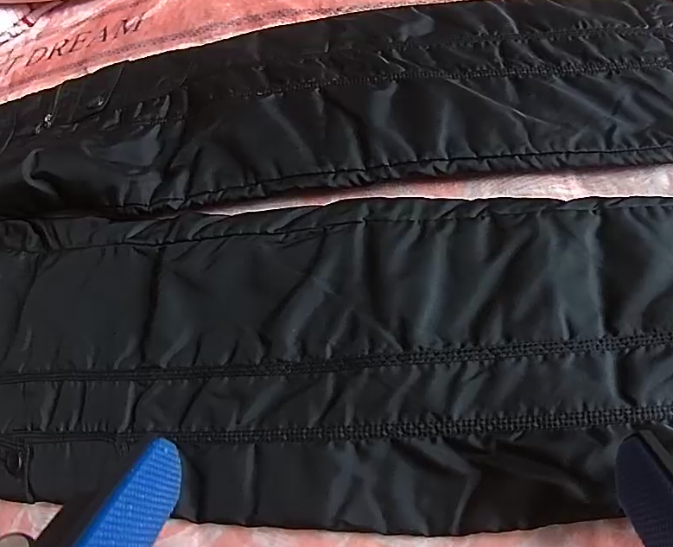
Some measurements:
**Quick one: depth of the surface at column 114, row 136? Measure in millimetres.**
429

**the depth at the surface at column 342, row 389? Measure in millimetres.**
290

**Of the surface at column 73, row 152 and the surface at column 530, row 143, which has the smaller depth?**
surface at column 530, row 143

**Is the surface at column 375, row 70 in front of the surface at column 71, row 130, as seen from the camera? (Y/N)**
Y

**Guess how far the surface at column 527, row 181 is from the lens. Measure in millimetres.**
334

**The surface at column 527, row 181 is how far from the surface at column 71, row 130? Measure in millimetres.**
421

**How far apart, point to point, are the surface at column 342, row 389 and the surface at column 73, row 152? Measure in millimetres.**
304

